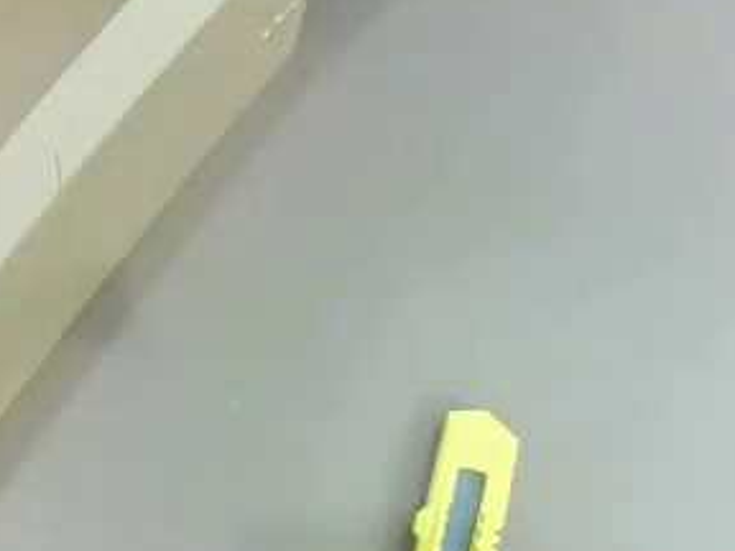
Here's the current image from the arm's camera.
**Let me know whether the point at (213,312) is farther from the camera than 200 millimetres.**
yes

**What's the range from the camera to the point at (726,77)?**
Depth: 316 millimetres.

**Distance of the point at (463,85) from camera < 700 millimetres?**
yes

